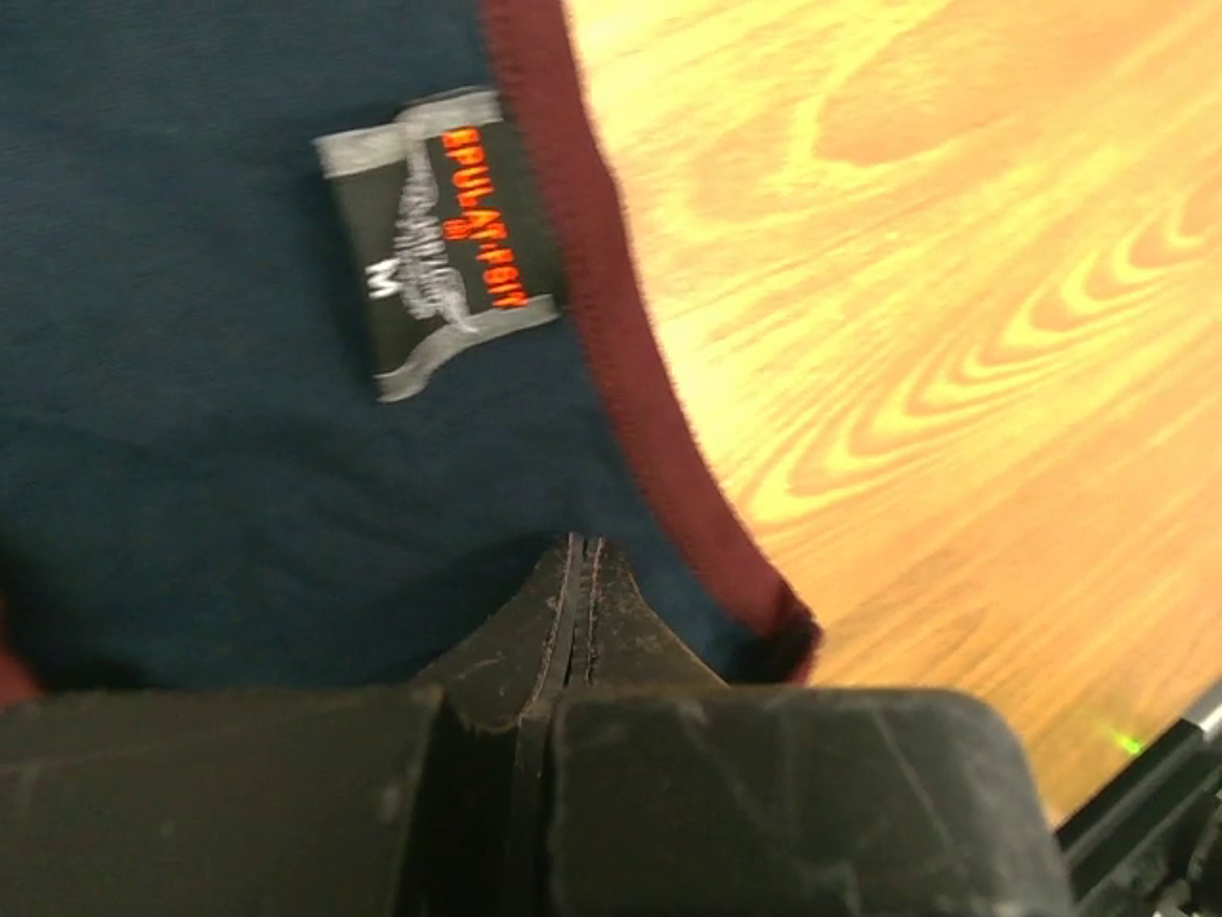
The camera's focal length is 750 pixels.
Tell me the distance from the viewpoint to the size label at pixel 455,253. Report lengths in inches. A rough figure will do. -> 5 inches
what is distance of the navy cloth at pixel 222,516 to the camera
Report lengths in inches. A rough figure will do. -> 5 inches
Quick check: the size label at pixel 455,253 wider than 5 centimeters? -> No
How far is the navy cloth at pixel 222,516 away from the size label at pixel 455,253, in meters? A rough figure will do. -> 0.06 meters
